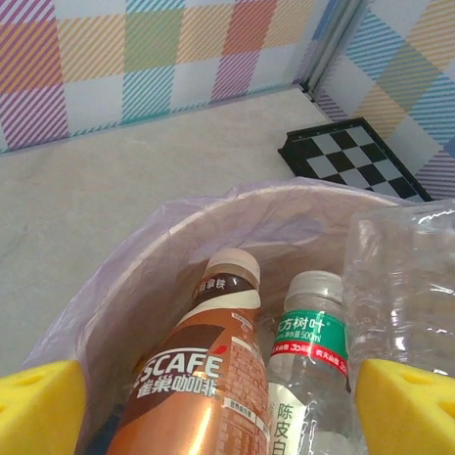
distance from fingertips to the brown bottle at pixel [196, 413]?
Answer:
4.7 cm
